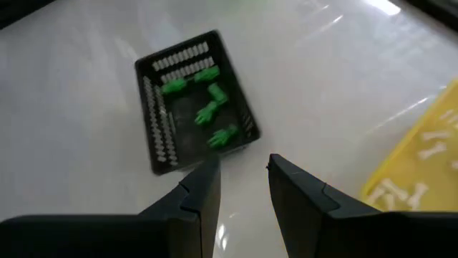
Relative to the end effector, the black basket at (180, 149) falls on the left.
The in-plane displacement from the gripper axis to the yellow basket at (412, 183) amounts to 0.168 metres right and 0.074 metres down.
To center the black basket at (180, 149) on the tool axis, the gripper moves 0.068 metres left and 0.070 metres down.
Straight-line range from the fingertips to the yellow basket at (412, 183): 0.207 metres.
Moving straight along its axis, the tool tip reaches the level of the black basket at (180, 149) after 0.162 metres.
